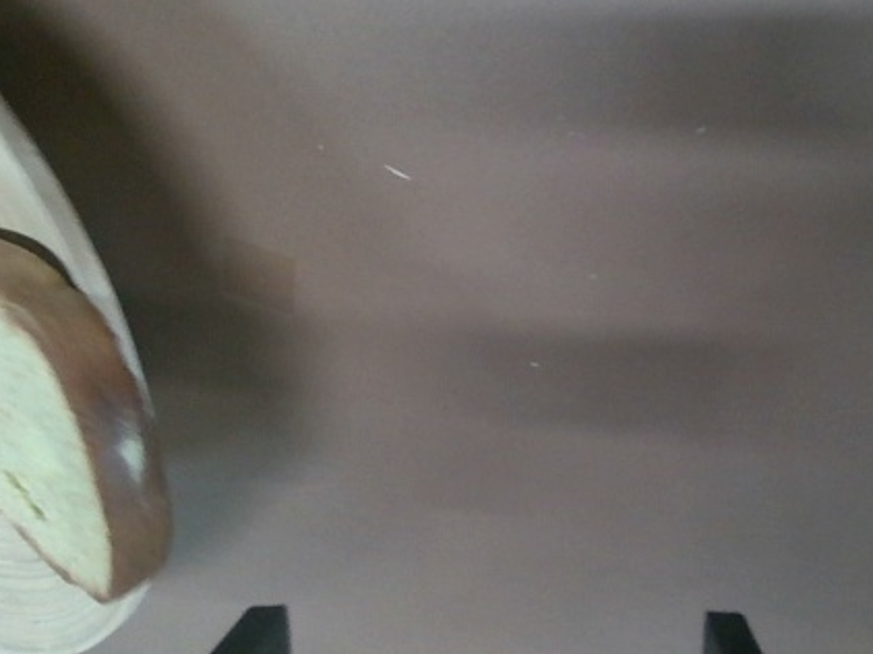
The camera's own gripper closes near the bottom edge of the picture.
Q1. you're the gripper. is the bread at (42,404) less than 110 millimeters from your fingertips? True or false?
A1. false

